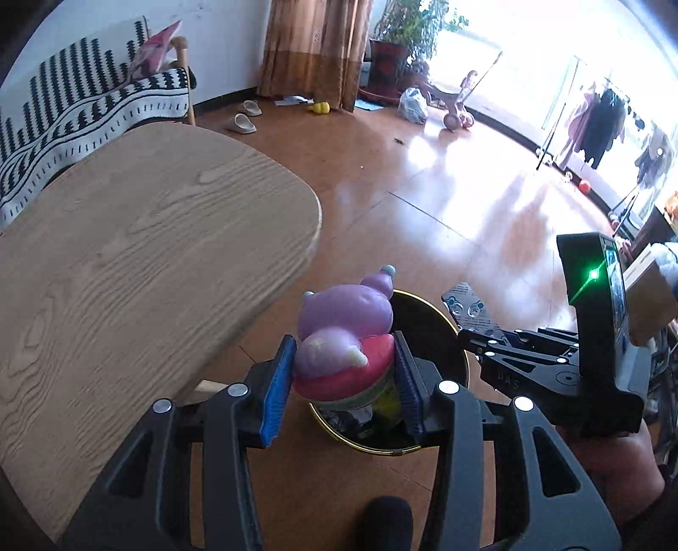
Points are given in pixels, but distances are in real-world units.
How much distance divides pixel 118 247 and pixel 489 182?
1.601 metres

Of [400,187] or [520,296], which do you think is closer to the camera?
[520,296]

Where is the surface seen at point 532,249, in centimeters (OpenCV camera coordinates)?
(87.5, -11.6, 94.3)

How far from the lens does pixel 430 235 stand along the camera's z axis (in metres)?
0.879

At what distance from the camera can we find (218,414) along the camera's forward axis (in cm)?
6.2

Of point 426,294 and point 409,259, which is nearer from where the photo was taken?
point 426,294

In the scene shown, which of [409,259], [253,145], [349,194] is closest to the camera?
[409,259]

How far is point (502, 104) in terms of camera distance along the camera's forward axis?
78.48 inches

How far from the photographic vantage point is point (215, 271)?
6.45 inches

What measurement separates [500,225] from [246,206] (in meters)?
1.144

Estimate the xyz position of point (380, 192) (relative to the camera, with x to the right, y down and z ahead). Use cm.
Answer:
(16.4, -33.0, 99.9)

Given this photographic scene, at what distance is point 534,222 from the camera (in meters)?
1.096

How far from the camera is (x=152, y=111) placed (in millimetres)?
667

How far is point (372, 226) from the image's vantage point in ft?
2.845

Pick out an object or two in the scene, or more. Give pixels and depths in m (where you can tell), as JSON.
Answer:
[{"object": "strips", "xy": [468, 307], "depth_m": 0.226}, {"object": "clothes rack", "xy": [593, 123]}, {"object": "wooden table", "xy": [127, 262], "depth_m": 0.157}, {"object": "tricycle", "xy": [456, 112], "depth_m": 1.694}]

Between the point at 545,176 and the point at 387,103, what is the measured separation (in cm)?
154.5

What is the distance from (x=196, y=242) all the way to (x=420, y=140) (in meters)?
1.649

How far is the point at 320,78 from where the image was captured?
1455mm
